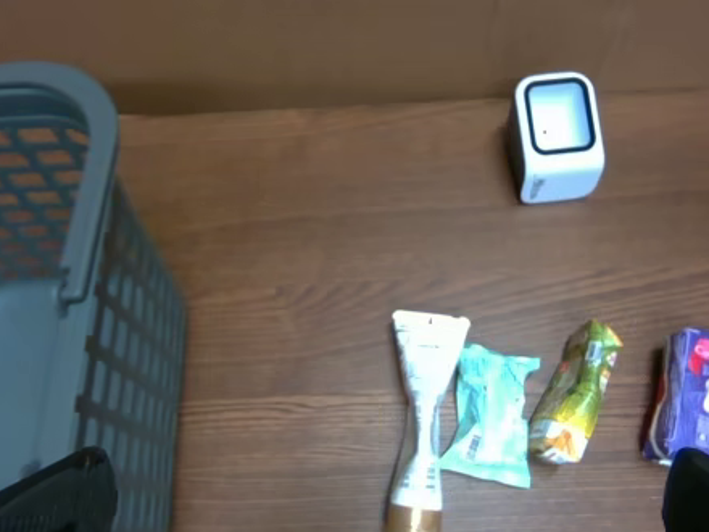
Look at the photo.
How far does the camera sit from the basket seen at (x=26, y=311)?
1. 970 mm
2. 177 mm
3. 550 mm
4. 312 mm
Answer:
3.
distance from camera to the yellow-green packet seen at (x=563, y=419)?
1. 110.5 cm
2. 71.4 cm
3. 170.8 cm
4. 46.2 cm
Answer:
4.
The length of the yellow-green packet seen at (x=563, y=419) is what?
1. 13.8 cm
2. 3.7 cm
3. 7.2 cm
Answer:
1.
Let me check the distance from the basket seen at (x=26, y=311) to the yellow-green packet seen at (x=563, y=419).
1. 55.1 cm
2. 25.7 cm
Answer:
1.
